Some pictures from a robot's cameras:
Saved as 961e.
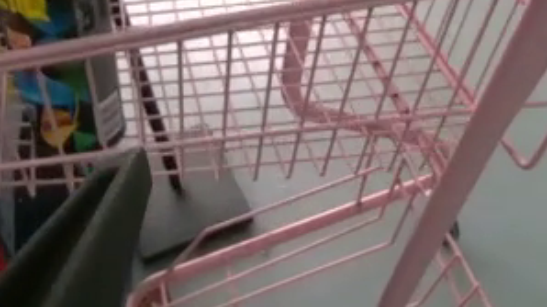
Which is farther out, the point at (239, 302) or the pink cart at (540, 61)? the point at (239, 302)
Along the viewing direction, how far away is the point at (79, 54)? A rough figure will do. 34 cm
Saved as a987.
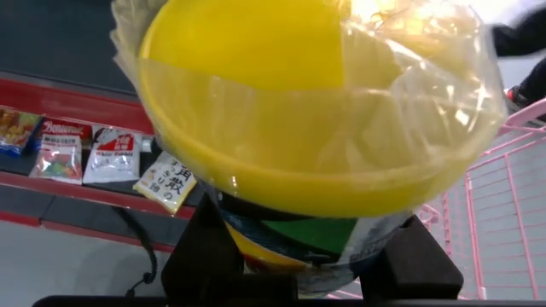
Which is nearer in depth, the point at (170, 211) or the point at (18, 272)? the point at (170, 211)
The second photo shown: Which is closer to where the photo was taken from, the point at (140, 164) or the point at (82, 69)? the point at (82, 69)
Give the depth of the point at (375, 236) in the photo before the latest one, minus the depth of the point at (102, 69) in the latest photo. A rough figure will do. 80 cm
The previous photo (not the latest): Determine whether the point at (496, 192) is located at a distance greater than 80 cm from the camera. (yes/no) yes
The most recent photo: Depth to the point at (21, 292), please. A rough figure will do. 99 cm
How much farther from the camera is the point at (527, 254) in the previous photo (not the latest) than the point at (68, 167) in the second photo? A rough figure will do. 40 cm
